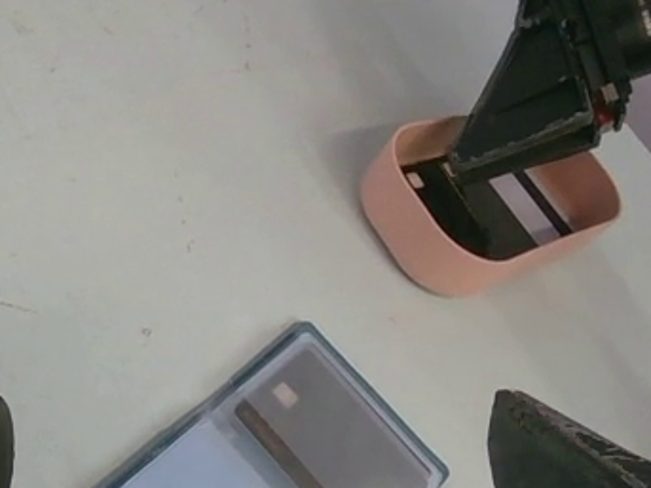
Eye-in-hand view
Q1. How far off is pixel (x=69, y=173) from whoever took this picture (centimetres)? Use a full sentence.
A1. The distance from the camera to pixel (x=69, y=173) comes out to 39.2 cm.

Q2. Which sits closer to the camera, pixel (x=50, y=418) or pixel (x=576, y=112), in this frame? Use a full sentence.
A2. Between pixel (x=576, y=112) and pixel (x=50, y=418), the nearer to the camera turns out to be pixel (x=50, y=418).

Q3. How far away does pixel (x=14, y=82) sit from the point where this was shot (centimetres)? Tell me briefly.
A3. Pixel (x=14, y=82) sits 40.7 cm from the camera.

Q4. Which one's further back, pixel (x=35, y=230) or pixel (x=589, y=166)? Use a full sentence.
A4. When pixel (x=35, y=230) and pixel (x=589, y=166) are compared by camera distance, the farther is pixel (x=589, y=166).

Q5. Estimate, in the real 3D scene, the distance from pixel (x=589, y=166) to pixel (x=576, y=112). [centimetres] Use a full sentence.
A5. The segment joining pixel (x=589, y=166) and pixel (x=576, y=112) has a length of 13.1 cm.

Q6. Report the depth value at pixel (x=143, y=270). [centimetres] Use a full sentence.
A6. The estimated depth of pixel (x=143, y=270) from the camera is 38.2 cm.

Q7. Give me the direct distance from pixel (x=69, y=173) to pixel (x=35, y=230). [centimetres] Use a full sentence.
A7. A straight line from pixel (x=69, y=173) to pixel (x=35, y=230) would be 4.1 cm long.

